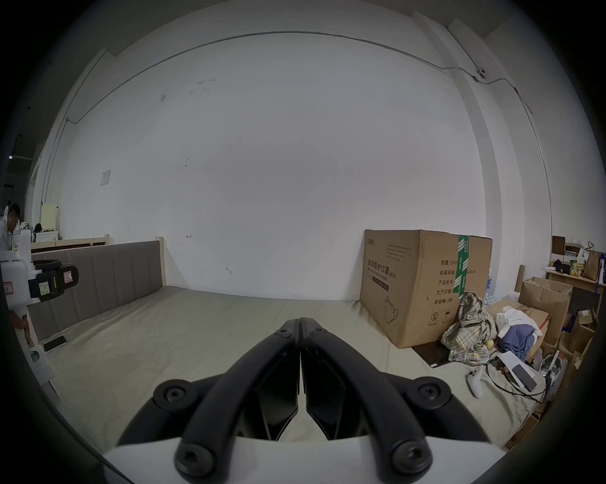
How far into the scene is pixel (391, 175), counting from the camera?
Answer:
115.2 centimetres
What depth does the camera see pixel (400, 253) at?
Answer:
71.1 centimetres
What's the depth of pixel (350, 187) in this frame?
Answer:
115.9 centimetres
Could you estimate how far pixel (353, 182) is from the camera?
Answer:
115.6 centimetres
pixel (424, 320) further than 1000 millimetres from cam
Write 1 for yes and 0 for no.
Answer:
0
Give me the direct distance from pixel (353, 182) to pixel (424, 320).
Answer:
94.2 centimetres
